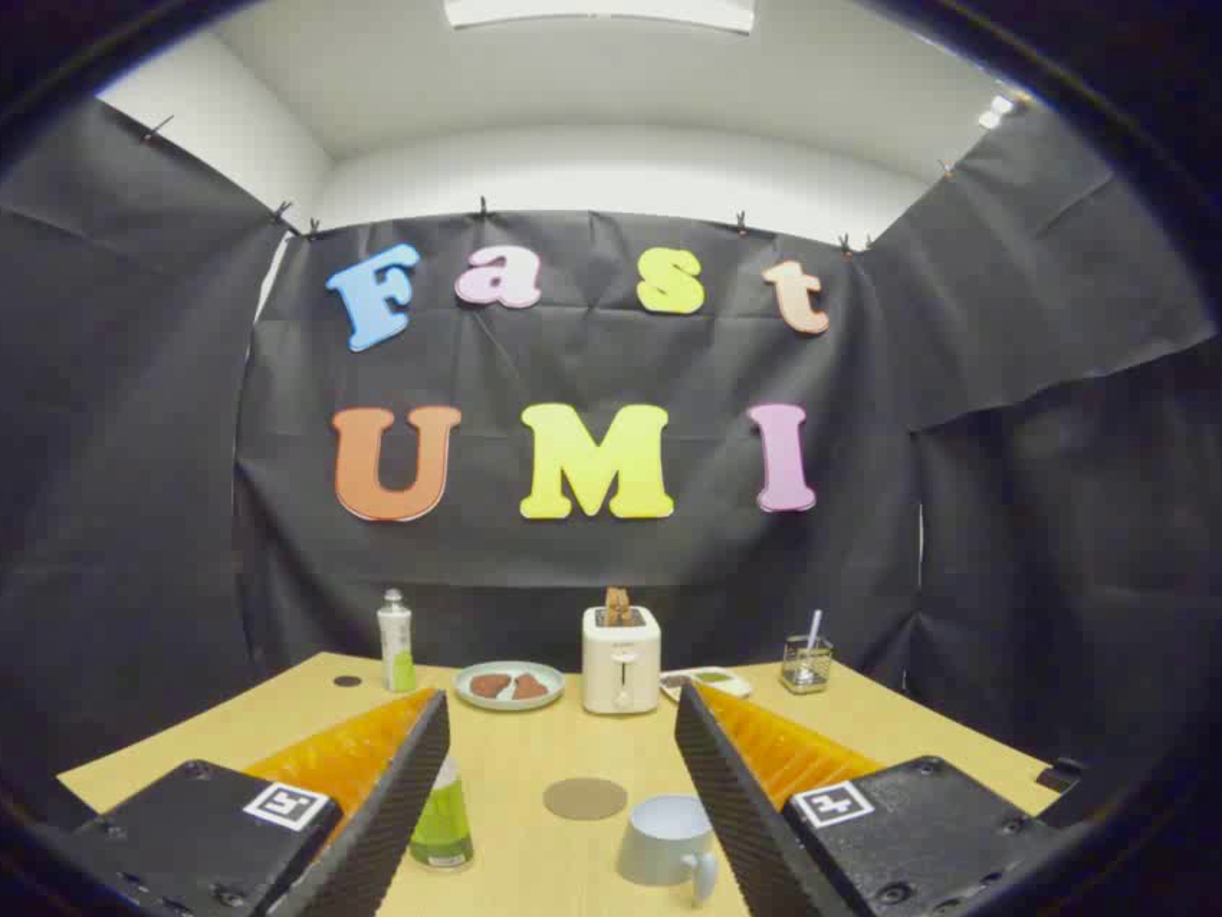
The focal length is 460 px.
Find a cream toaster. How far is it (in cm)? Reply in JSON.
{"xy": [621, 659], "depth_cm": 66.3}
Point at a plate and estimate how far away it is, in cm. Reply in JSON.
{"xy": [509, 684], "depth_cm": 76.5}
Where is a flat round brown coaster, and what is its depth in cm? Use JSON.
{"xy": [585, 798], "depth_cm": 40.3}
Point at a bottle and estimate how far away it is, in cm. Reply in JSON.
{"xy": [442, 824], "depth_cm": 25.0}
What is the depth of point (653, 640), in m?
0.678
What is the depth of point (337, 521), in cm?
99.4
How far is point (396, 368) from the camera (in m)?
1.067
